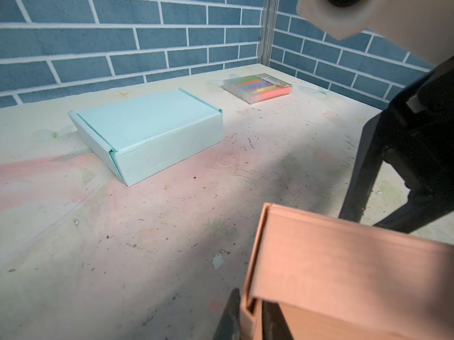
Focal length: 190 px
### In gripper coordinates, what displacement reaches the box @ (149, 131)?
Left by 11.5 cm, up by 4.1 cm, forward by 16.4 cm.

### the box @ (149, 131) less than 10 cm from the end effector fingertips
No.

